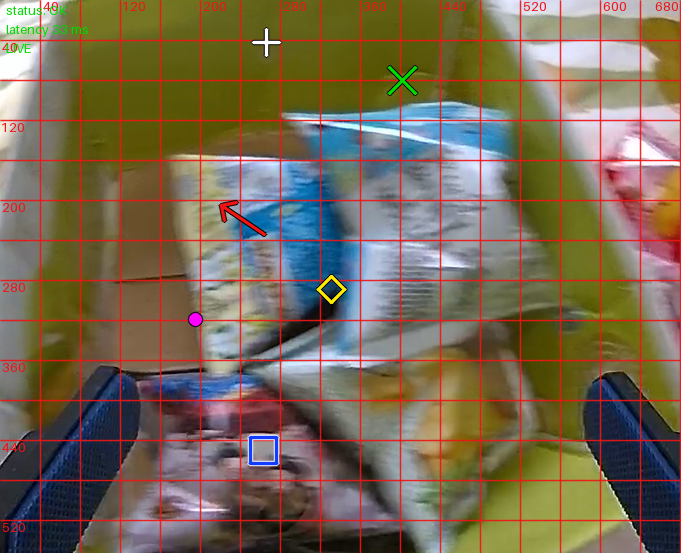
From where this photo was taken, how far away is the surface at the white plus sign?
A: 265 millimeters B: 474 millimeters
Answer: A
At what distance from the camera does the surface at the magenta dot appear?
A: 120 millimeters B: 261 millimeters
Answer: B
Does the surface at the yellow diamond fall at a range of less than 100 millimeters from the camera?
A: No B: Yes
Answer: A
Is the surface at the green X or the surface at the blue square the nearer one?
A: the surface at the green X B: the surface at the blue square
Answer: B
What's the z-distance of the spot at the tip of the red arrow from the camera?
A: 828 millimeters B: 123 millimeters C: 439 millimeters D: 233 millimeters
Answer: D
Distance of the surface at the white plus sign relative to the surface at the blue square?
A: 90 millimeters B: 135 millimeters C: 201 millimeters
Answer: C
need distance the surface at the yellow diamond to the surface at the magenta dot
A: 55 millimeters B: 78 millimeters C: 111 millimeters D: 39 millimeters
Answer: B
